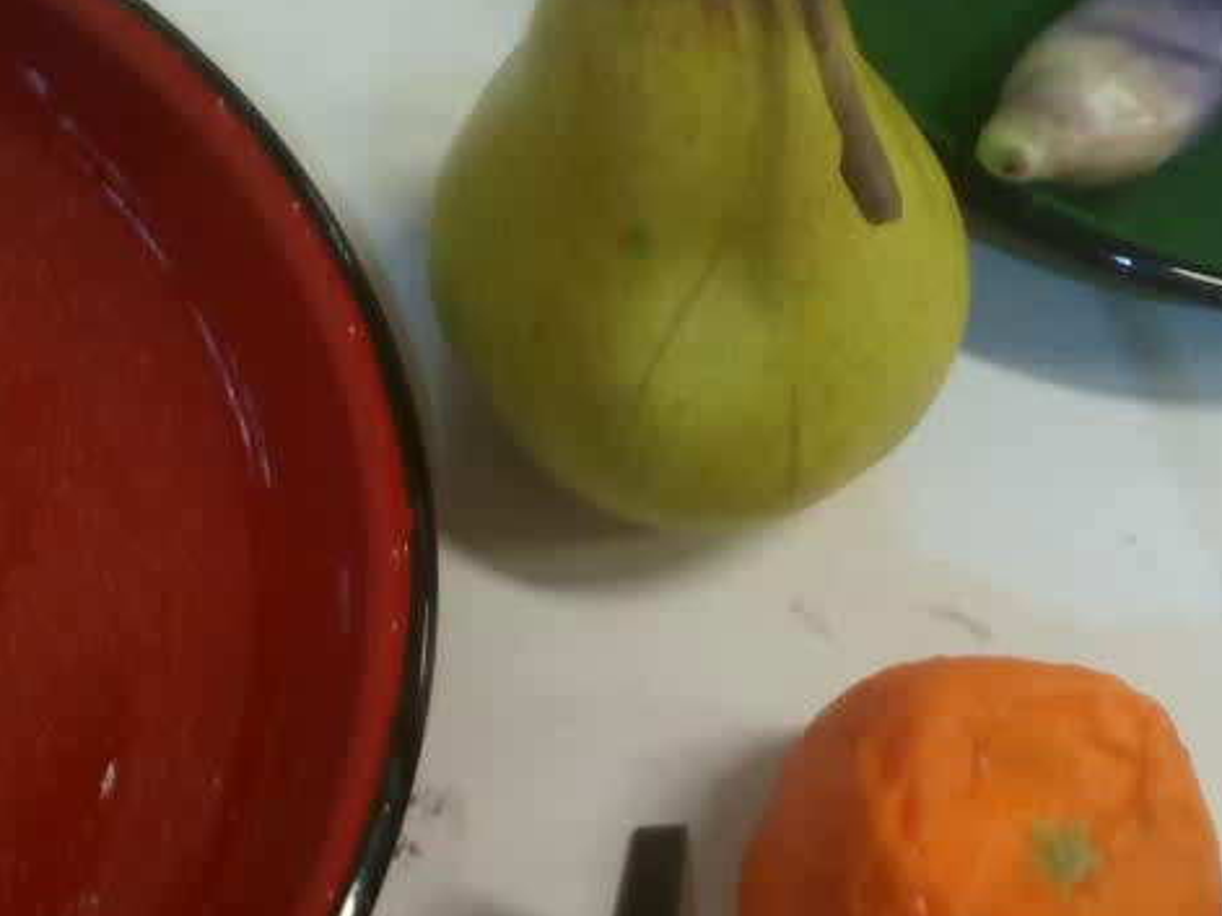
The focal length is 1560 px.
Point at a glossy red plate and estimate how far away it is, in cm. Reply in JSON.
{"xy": [120, 618], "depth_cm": 22.2}
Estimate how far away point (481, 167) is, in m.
0.209
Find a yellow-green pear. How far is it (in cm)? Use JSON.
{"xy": [691, 255], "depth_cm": 19.4}
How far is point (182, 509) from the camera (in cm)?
22.9
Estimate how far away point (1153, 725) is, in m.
0.200
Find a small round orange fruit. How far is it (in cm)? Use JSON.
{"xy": [989, 880], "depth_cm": 18.6}
